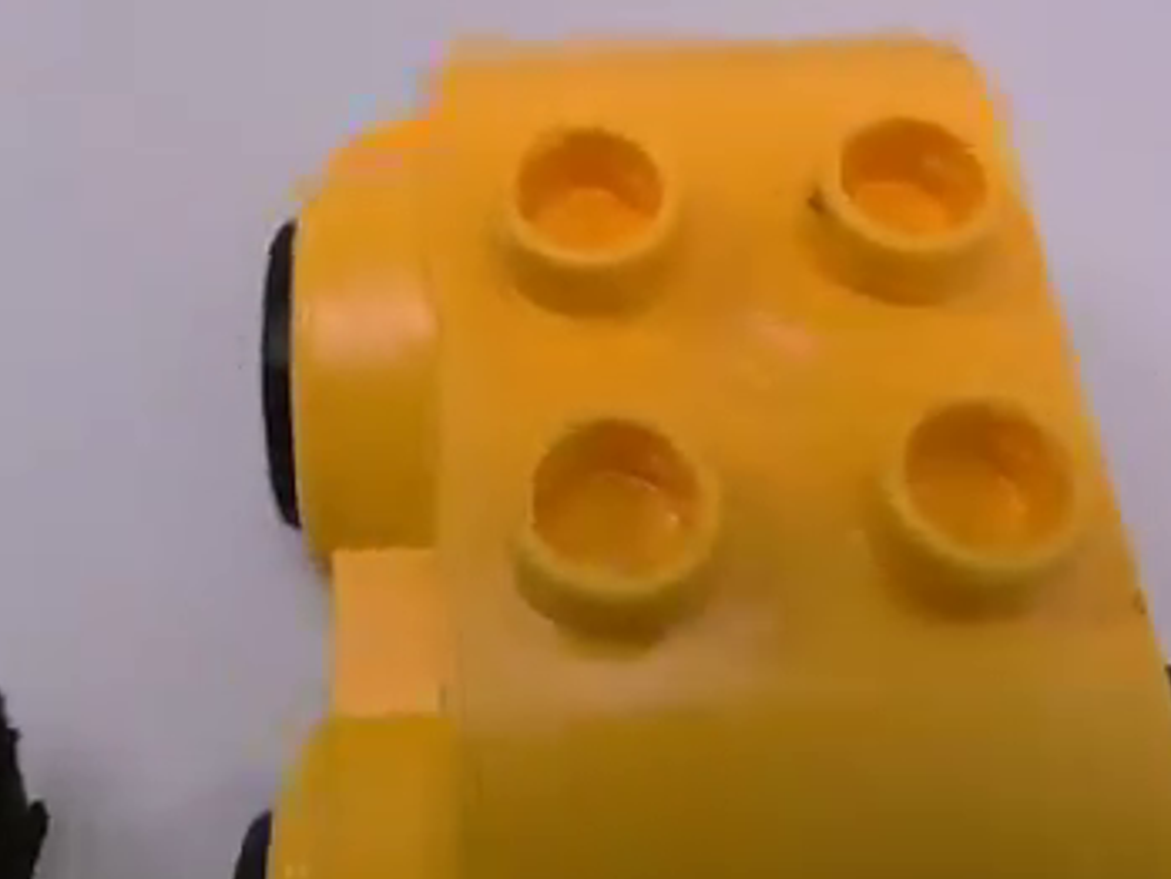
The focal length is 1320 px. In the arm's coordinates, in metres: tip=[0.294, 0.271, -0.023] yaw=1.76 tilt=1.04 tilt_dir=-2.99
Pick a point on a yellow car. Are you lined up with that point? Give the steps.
Yellow car: pixel (796, 823)
Spot straight below the gripper: (577, 752)
Offset right in the picture ~ 0.010 m
Offset up in the picture ~ -0.010 m
Picture right, in the arm's axes = (cos(yaw), sin(yaw)) = (cos(1.76), sin(1.76)) = (-0.188, 0.982)
Picture up, in the arm's axes = (-sin(yaw), cos(yaw)) = (-0.982, -0.188)
Move = offset right * picture right + offset up * picture up = 0.010 * (-0.188, 0.982) + (-0.010) * (-0.982, -0.188) = (0.008, 0.012) m
Target = tip + move = (0.294, 0.271) + (0.008, 0.012) = (0.302, 0.283) m
Length of the move = sqrt(0.008**2 + 0.012**2) = 0.014 m
Lined up (within 0.02 m)? 0.014 < 0.02, so yes
